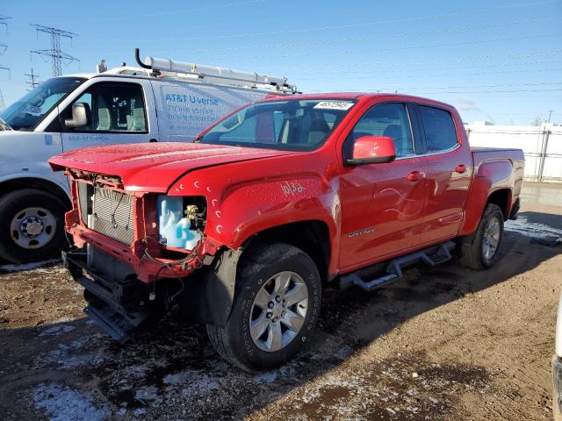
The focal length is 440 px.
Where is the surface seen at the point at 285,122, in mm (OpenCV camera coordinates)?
(43, -789, 3949)

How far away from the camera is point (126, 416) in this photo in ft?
8.46

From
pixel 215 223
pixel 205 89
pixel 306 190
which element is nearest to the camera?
pixel 215 223

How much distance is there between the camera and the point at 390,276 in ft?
13.4

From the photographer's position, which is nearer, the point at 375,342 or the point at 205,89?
the point at 375,342

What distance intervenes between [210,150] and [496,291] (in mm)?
3707

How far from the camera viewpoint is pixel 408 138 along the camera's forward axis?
13.8 ft

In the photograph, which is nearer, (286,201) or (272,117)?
(286,201)

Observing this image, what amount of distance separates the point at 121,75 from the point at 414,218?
4225 millimetres

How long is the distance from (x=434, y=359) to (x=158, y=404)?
2.07 meters

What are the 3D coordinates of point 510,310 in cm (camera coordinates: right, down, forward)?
(232, 102, 447)

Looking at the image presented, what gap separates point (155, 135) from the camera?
6.08m

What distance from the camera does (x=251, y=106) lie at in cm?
448

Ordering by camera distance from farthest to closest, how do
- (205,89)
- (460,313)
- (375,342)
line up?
(205,89) → (460,313) → (375,342)

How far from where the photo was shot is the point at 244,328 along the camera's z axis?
286 cm

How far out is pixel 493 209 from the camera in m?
5.64

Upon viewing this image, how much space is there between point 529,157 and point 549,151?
2.70 ft

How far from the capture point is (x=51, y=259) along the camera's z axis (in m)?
5.41

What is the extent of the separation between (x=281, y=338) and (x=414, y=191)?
1.88 m

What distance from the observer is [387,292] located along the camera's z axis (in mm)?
4840

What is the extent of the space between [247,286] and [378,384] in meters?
1.16

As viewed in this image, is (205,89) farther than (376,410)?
Yes

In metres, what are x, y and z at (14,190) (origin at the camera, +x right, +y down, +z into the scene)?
(-3.09, -0.23, 5.13)
